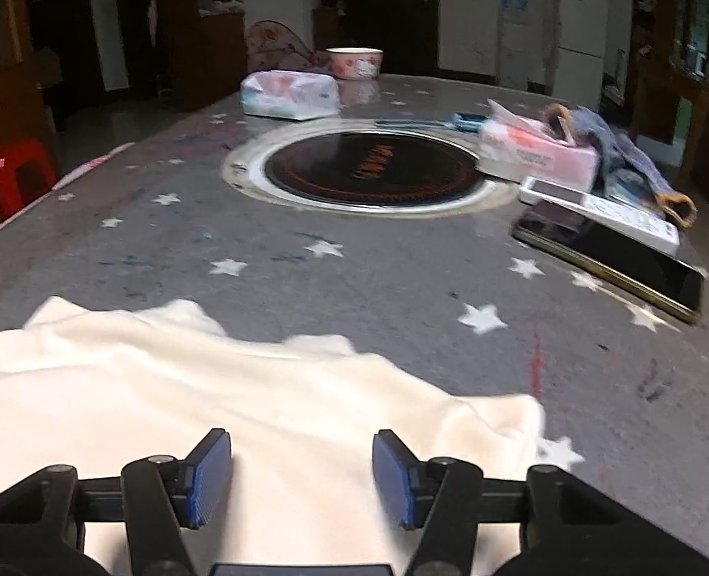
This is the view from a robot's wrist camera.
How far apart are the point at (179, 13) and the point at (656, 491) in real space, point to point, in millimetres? Roughly 3989 mm.
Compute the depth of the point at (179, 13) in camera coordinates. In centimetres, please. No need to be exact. Roughly 305 cm from the viewpoint.
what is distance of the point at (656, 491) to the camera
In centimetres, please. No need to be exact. Depth: 16 cm.
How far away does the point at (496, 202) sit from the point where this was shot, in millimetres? It's about 397 mm away.
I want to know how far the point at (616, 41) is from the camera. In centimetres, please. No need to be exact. 348 cm.
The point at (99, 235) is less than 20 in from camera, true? yes
